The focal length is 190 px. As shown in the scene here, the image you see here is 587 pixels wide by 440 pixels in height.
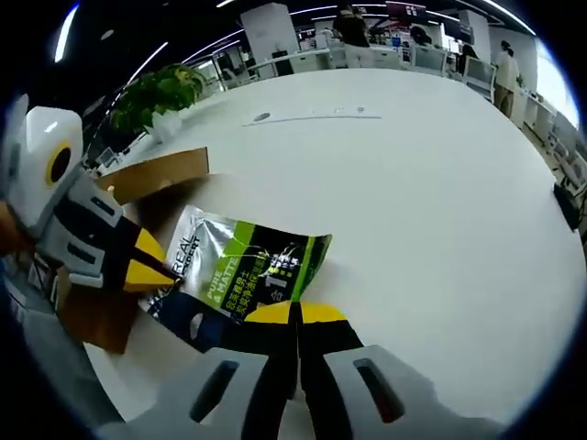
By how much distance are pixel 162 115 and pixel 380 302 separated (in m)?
0.722

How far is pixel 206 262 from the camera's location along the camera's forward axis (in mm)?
155

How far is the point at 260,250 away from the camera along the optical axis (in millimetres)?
150

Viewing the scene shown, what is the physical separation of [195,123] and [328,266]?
67.9 centimetres

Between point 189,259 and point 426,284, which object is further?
point 189,259

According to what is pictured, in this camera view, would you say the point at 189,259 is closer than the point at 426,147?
Yes

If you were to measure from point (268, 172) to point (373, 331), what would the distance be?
0.684 feet

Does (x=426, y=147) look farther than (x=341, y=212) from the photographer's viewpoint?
Yes

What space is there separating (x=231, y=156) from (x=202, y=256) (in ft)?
0.650

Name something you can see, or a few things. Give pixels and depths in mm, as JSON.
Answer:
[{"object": "open cardboard shoe box", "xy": [150, 179], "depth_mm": 167}, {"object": "white worktop", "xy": [440, 174], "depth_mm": 173}]

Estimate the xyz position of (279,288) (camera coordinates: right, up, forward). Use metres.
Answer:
(-0.011, -0.052, 0.133)

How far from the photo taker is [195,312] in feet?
0.439

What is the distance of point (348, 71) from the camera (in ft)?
1.925

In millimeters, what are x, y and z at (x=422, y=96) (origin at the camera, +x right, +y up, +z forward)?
(314, 296, 329)

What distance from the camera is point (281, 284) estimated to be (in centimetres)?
13.4

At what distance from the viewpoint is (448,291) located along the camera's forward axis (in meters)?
0.103

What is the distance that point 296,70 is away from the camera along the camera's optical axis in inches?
91.90

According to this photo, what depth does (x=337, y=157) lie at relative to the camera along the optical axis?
229 millimetres
